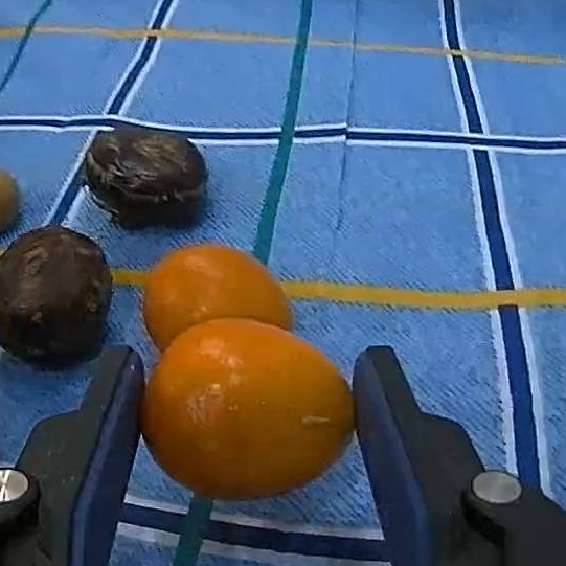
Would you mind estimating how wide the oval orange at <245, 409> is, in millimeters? 37 mm
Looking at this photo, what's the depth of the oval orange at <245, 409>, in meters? 0.106 m
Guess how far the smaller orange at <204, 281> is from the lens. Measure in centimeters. 15.8 cm
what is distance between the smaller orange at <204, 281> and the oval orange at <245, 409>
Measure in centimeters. 5.5 cm
